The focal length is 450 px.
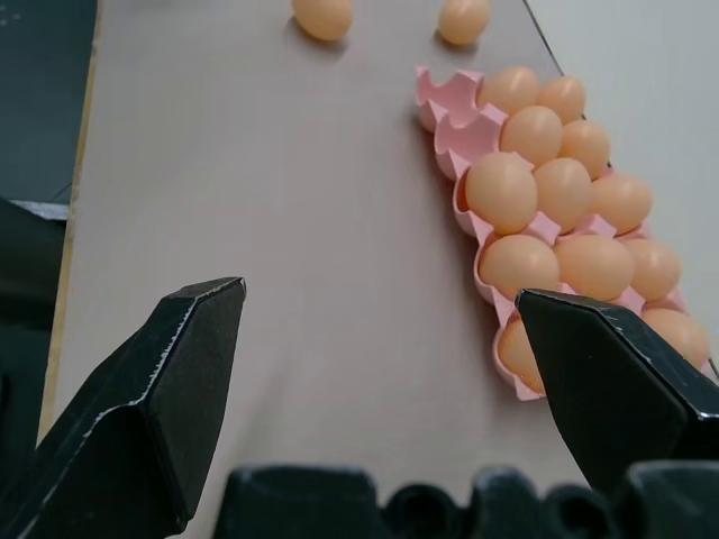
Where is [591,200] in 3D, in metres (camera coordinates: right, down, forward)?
(0.145, -0.042, 0.271)

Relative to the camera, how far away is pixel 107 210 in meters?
0.211

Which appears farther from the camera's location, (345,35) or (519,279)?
(345,35)

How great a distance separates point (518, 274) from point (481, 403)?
0.068m

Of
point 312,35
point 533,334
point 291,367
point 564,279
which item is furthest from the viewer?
point 312,35

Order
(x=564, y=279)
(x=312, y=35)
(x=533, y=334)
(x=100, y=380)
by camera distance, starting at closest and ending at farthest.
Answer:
1. (x=100, y=380)
2. (x=533, y=334)
3. (x=564, y=279)
4. (x=312, y=35)

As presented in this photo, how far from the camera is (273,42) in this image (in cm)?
30.4

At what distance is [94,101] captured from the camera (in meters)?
0.239

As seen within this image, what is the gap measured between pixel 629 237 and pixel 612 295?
2.52 inches

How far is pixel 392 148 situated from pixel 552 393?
0.749ft

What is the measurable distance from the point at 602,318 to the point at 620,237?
0.251 metres

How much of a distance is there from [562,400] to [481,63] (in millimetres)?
362

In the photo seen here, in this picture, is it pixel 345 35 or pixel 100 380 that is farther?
pixel 345 35

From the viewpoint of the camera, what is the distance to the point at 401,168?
28.7 cm

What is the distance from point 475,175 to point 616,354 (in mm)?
194

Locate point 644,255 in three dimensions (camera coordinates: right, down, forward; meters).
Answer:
(0.170, -0.008, 0.259)

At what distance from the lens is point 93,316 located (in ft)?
0.611

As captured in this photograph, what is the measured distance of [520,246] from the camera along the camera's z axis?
23.1 centimetres

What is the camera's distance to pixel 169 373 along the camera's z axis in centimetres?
6.1

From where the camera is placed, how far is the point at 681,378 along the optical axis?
61mm

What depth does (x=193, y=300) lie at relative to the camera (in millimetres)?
74

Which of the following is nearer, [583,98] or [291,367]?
[291,367]

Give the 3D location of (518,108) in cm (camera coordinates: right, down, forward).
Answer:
(11.2, -10.9, 30.1)
